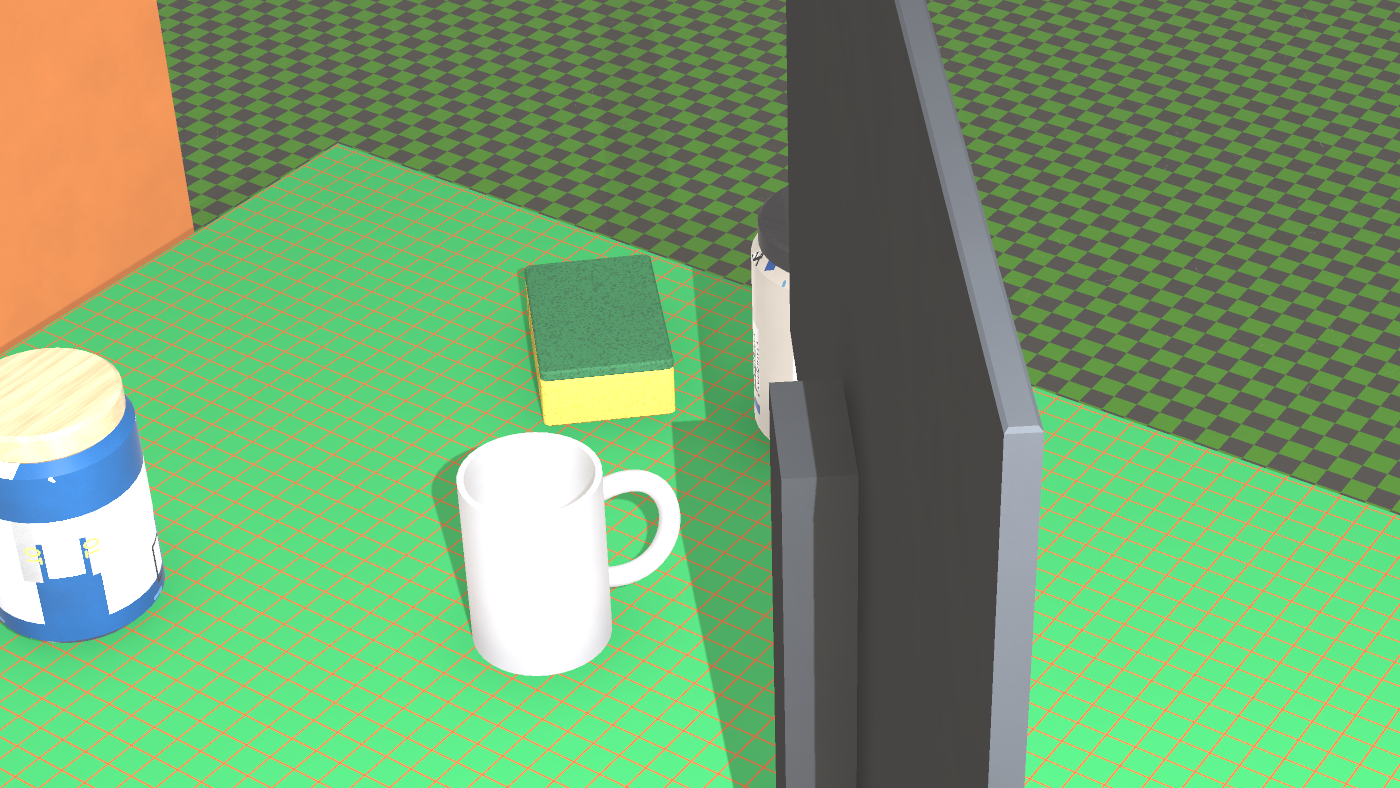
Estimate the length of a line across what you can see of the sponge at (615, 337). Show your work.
True span: about 7.0 cm
Edges: (532, 346), (666, 332)
Span in the image = sqrt((666 - 532)^2 + (346 - 332)^2) = 135 px
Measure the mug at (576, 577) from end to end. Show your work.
True span: about 10.5 cm
Edges: (561, 435), (585, 663)
Span in the image = sqrt((585 - 561)^2 + (663 - 435)^2) = 229 px
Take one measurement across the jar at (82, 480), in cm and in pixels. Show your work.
True span: about 13.5 cm
Edges: (82, 350), (82, 641)
Span in the image = 641 - 350 = 291 px
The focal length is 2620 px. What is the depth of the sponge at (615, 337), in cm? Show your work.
Distance from the camera = focal length * true span / span in the image = 2620 * 7.0 / 135 = 135.9 cm
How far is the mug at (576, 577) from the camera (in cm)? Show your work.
Distance from the camera = focal length * true span / span in the image = 2620 * 10.5 / 229 = 120.1 cm
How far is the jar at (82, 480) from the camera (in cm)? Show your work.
Distance from the camera = focal length * true span / span in the image = 2620 * 13.5 / 291 = 121.5 cm
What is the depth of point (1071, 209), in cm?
295.6
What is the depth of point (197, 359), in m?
1.416
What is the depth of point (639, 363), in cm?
133.9
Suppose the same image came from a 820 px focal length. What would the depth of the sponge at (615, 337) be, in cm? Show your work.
Distance from the camera = focal length * true span / span in the image = 820 * 7.0 / 135 = 42.5 cm
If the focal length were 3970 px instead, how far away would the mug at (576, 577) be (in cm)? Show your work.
Distance from the camera = focal length * true span / span in the image = 3970 * 10.5 / 229 = 182.0 cm
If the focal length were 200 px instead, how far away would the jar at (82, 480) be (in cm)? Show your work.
Distance from the camera = focal length * true span / span in the image = 200 * 13.5 / 291 = 9.3 cm
